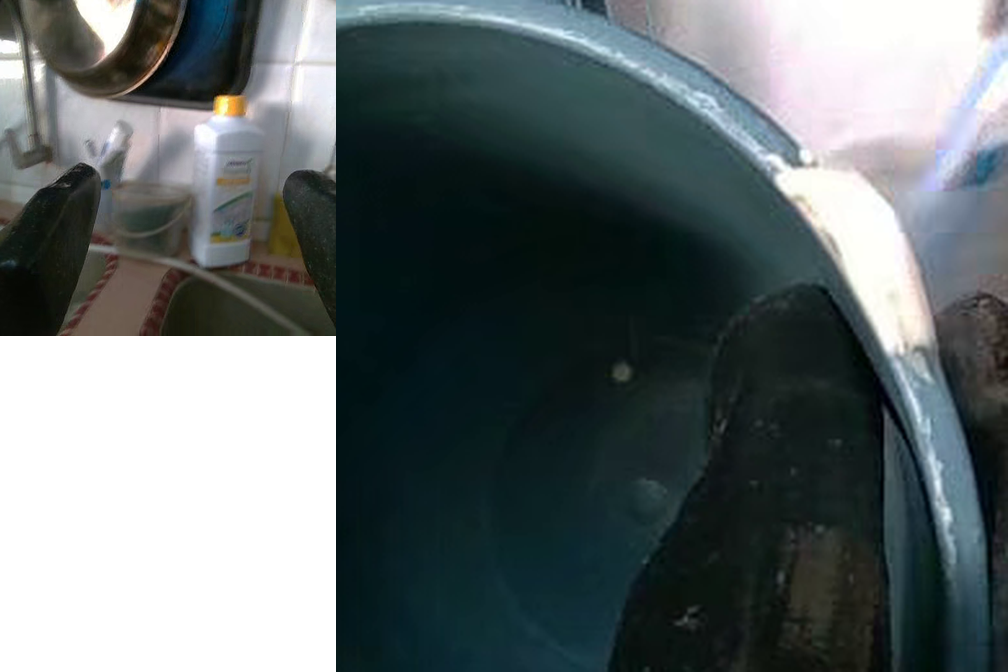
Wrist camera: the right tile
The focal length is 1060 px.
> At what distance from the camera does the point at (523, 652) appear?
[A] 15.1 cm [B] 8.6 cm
A
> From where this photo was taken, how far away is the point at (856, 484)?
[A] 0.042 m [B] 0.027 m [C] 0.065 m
C
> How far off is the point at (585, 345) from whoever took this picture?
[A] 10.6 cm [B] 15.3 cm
B
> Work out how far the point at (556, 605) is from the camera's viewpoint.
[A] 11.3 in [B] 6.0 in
B
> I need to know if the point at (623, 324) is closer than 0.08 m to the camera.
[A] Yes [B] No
B
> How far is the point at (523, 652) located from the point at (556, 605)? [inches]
0.3 in.
